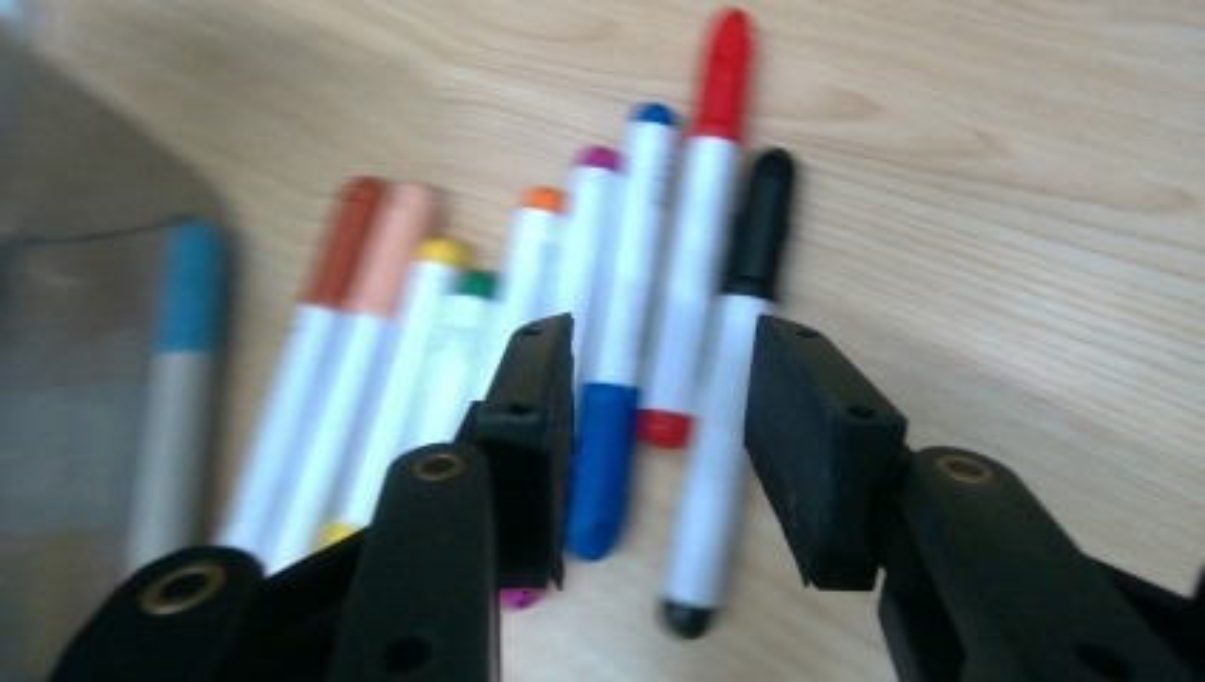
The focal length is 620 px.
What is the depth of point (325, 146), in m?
0.23
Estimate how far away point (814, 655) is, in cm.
15.9
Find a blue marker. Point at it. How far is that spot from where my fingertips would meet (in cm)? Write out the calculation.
Where the fingertips would meet: pixel (650, 376), depth ≈ 11.2 cm
Blue marker: pixel (629, 262), depth ≈ 17.8 cm
Ahead = object depth - fingertip depth = 17.8 - 11.2 = 6.6 cm
Right of the fingertips ≈ -0.1 cm
Down from the fingertips ≈ -2.9 cm
Distance = sqrt(ahead^2 + right^2 + down^2) = sqrt(6.6^2 + (-0.1)^2 + (-2.9)^2) = 7.2 cm
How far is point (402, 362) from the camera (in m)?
0.19
